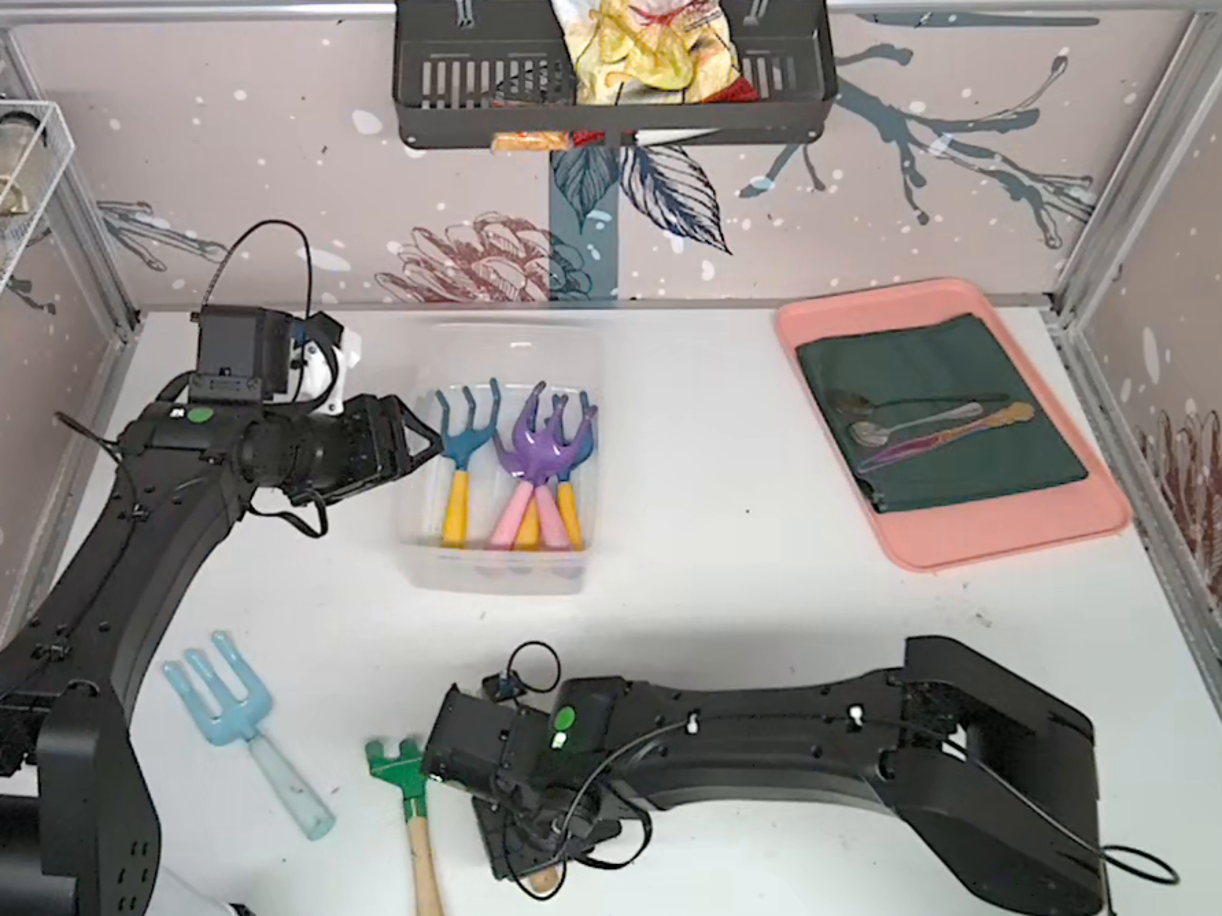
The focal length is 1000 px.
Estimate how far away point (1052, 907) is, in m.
0.480
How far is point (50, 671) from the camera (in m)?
0.461
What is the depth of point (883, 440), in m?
1.089
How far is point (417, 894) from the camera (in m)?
0.794
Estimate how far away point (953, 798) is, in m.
0.455
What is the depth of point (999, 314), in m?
1.222
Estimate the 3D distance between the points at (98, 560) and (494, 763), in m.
0.281
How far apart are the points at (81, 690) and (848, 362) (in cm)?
92.3
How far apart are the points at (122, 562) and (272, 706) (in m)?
0.442
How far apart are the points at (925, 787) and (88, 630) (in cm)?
39.8
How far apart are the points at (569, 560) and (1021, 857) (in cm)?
54.2
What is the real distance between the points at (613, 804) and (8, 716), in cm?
33.0
